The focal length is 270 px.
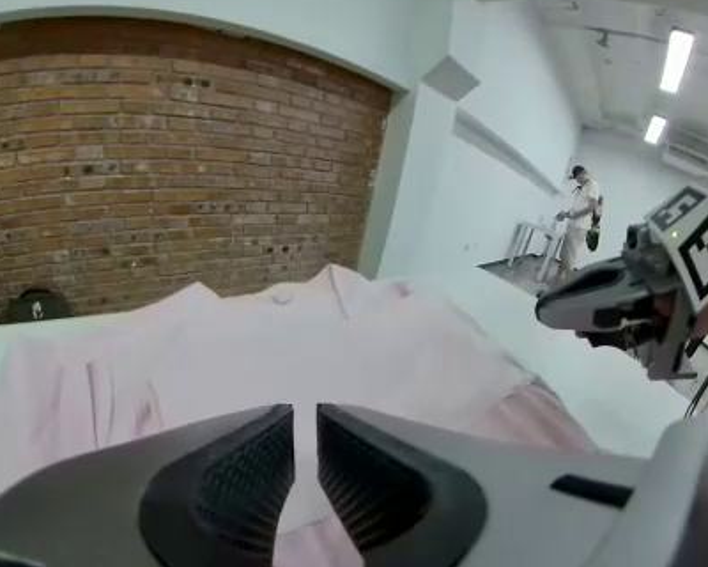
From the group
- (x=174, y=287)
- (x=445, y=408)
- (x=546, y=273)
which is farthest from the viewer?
(x=546, y=273)

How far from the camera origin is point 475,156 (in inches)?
90.84

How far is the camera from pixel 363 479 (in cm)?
7.6

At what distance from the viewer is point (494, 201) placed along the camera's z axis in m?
2.949

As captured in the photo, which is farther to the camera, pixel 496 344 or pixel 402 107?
pixel 402 107

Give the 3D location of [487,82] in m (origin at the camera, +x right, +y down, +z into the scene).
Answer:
(1.152, -1.594, 1.810)

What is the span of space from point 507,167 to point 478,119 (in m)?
1.191

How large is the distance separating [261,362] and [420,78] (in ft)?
5.443

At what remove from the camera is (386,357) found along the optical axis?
0.890 ft

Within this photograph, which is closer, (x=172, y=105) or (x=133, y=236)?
(x=172, y=105)

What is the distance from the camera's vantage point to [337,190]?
1.491 meters

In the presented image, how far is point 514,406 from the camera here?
0.239 meters

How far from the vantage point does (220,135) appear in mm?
948

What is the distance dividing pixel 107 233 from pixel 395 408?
121.9 centimetres

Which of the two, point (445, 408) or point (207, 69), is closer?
point (445, 408)

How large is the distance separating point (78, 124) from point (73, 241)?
0.468 m

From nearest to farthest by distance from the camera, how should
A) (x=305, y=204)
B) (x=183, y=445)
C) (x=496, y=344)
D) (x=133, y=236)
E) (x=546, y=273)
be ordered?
(x=183, y=445) → (x=496, y=344) → (x=133, y=236) → (x=305, y=204) → (x=546, y=273)

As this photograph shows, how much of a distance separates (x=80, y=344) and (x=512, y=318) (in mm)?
601

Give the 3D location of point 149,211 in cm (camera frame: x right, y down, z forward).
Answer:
(-83.6, -30.2, 88.2)

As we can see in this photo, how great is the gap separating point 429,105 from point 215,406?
175.6 centimetres

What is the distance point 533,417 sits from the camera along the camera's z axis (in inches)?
9.04

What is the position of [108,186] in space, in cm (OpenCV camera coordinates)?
(-93.2, -38.1, 73.0)

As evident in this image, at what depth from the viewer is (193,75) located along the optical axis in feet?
2.489
